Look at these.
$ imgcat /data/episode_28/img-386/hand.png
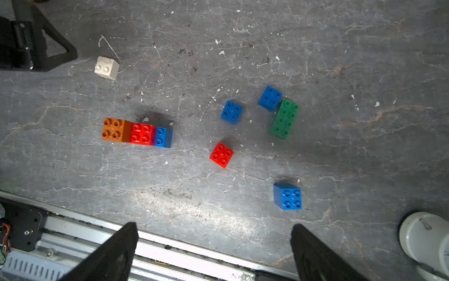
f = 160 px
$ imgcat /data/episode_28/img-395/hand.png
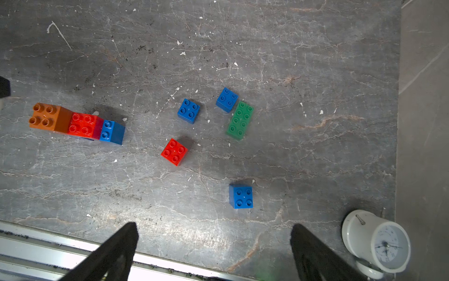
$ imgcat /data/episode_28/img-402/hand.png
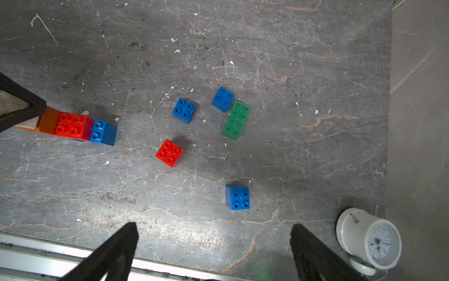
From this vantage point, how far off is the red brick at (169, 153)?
I'd estimate 0.249 meters.
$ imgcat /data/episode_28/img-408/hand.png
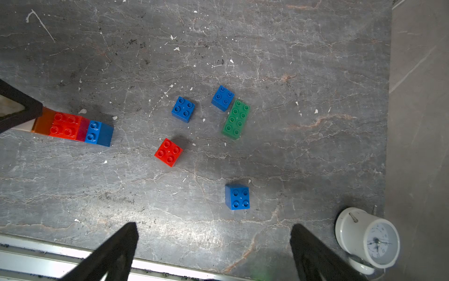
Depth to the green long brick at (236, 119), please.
I'd say 0.289 meters.
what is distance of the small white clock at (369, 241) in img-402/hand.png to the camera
Maybe 0.266 meters.
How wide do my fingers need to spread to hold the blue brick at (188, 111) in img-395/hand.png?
Probably around 0.032 meters.
